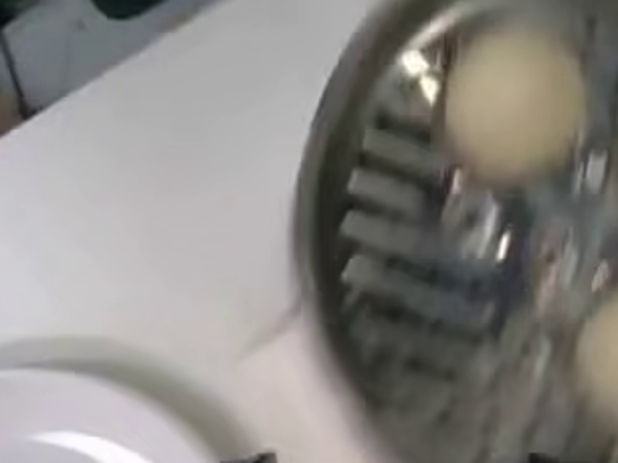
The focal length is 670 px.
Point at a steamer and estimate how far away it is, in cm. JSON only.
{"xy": [366, 300], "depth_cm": 35.0}
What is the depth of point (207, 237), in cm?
47.9
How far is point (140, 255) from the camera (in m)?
0.472
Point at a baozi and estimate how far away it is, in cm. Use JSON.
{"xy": [518, 104], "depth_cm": 34.7}
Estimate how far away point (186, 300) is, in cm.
47.7
